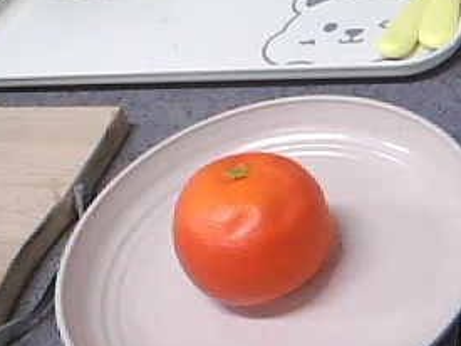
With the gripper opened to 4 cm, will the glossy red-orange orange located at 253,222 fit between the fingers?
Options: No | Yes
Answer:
No
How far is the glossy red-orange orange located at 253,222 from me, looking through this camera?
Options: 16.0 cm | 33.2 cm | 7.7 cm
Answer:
33.2 cm
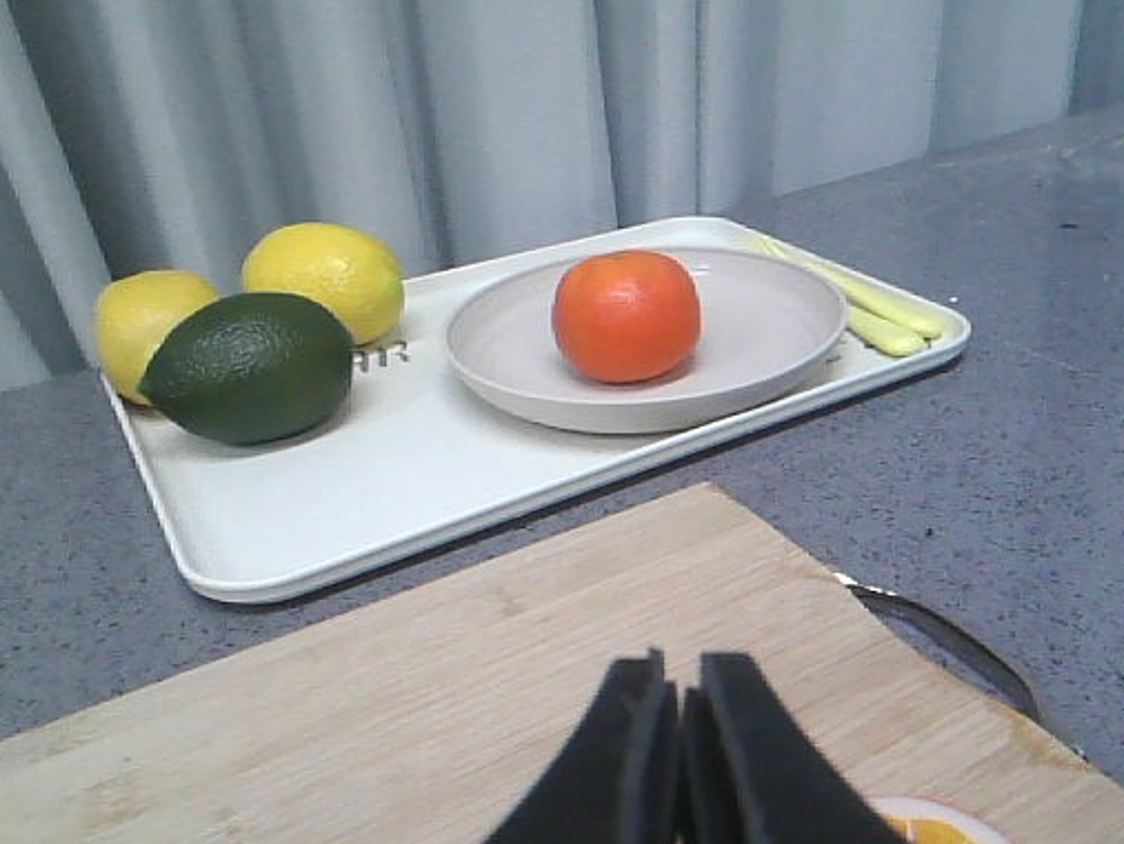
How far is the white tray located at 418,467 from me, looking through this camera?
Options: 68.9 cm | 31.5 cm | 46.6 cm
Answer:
46.6 cm
